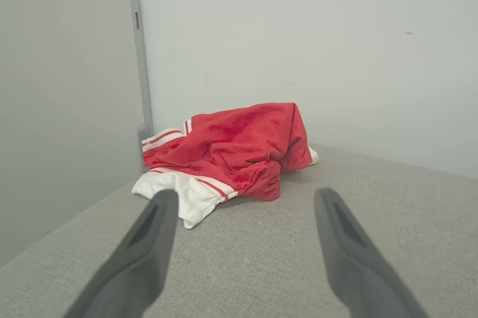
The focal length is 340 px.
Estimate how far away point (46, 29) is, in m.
0.644
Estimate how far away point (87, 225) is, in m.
0.371
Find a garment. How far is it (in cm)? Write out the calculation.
Location: (218, 160)
Edges: (132, 192), (305, 133)
Apparent span = sqrt((305 - 132)**2 + (192 - 133)**2) = 183 px
Actual span ~ 21.9 cm
Depth = focal length * actual span / apparent span = 340 * 21.9 / 183 = 40.7 cm
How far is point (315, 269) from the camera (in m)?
0.293
